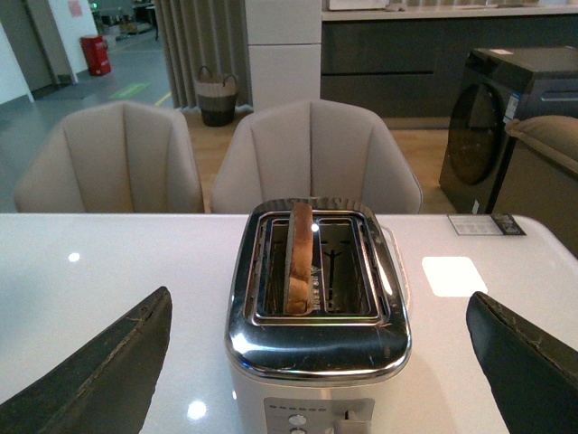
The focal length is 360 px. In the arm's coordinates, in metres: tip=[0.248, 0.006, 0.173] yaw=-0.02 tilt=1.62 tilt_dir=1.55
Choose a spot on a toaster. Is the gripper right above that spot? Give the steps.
Toaster: at (316, 348)
Going straight down, the gripper lands: below the picture
Error right in the picture ≈ 0.008 m
Error up in the picture ≈ 0.119 m
Picture right, in the arm's axes = (cos(yaw), sin(yaw)) = (cos(-0.02), sin(-0.02)) = (1.000, -0.020)
Picture up, in the arm's axes = (-sin(yaw), cos(yaw)) = (0.020, 1.000)
Move = error right * picture right + error up * picture up = 0.008 * (1.000, -0.020) + 0.119 * (0.020, 1.000) = (0.010, 0.119) m
Target = tip + move = (0.248, 0.006) + (0.010, 0.119) = (0.258, 0.125) m
Length of the move = sqrt(0.010^2 + 0.119^2) = 0.119 m
Lined up (within 0.02 m)? 0.119 >= 0.02, so no
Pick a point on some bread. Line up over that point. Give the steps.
Bread: at (300, 258)
Going straight down, the gripper lands: below the picture
Error right in the picture ≈ -0.002 m
Error up in the picture ≈ 0.183 m
Picture right, in the arm's axes = (cos(yaw), sin(yaw)) = (cos(-0.02), sin(-0.02)) = (1.000, -0.020)
Picture up, in the arm's axes = (-sin(yaw), cos(yaw)) = (0.020, 1.000)
Move = error right * picture right + error up * picture up = -0.002 * (1.000, -0.020) + 0.183 * (0.020, 1.000) = (0.002, 0.183) m
Target = tip + move = (0.248, 0.006) + (0.002, 0.183) = (0.250, 0.189) m
Length of the move = sqrt(0.002^2 + 0.183^2) = 0.183 m
Lined up before moving (within 0.02 m)? 0.183 >= 0.02, so no
